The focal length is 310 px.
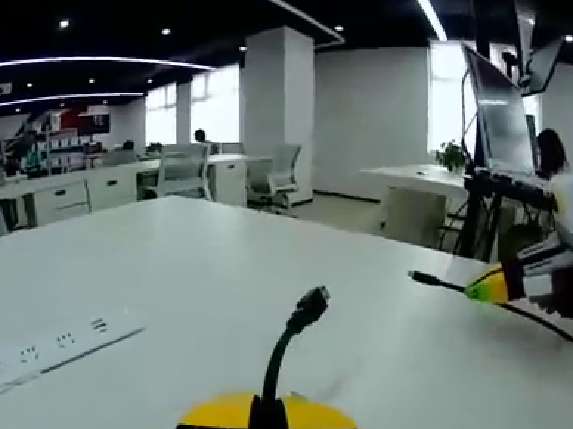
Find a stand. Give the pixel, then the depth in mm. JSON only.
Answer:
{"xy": [499, 103], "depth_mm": 504}

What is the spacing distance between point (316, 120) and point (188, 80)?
2.831 meters

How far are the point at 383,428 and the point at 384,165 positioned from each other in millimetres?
4905

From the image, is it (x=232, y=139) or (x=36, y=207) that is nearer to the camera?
(x=36, y=207)

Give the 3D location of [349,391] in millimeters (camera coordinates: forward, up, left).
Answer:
(206, -133, -51)

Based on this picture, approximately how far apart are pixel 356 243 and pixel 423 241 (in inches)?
87.38

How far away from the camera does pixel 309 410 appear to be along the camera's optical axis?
86 millimetres

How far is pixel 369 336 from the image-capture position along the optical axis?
27.6 centimetres

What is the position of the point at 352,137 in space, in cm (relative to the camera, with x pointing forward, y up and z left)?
(499.0, 128.1, -109.9)

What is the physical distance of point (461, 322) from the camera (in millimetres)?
293

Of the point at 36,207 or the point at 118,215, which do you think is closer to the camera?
the point at 118,215

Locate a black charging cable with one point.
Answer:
(307, 310)

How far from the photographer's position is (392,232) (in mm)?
2477

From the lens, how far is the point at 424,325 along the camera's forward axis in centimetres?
29.3

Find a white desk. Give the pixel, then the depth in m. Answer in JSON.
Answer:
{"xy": [208, 280], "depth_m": 0.386}

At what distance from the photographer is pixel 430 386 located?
0.669ft

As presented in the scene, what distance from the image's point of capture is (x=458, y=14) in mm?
2865

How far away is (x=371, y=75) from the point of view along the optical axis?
460.7 cm

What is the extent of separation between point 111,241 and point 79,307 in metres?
0.252

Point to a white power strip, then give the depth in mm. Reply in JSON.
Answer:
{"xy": [24, 361], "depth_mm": 185}

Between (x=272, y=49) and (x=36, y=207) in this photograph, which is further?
(x=272, y=49)
